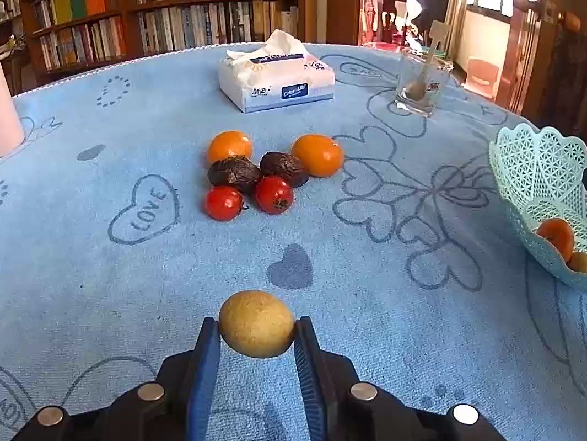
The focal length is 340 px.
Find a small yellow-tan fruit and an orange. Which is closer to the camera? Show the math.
Small yellow-tan fruit: at (255, 320), depth ≈ 11.1 cm
Orange: at (319, 154), depth ≈ 27.1 cm
Compare the depths: 11.1 < 27.1
Answer: small yellow-tan fruit
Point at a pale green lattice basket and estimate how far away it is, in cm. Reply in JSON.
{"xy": [537, 169], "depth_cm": 26.0}
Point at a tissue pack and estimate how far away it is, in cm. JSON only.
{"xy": [261, 79], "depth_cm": 35.3}
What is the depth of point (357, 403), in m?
0.071
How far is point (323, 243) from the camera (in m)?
0.233
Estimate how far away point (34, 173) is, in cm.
29.9
